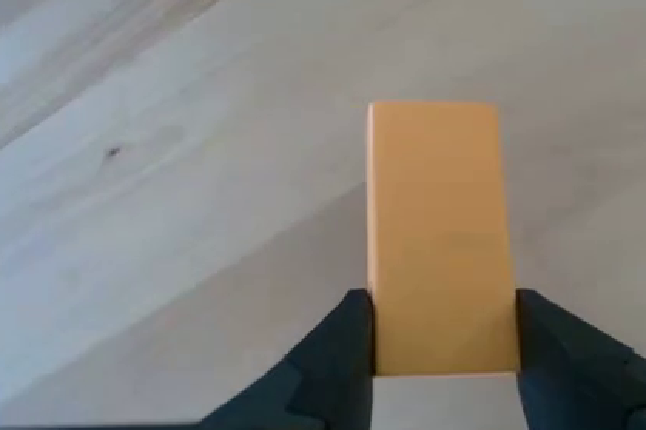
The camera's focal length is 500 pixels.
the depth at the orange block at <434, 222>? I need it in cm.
Estimated at 10 centimeters.
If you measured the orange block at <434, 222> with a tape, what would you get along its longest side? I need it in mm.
Maybe 59 millimeters.
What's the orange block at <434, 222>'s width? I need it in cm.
roughly 3 centimeters
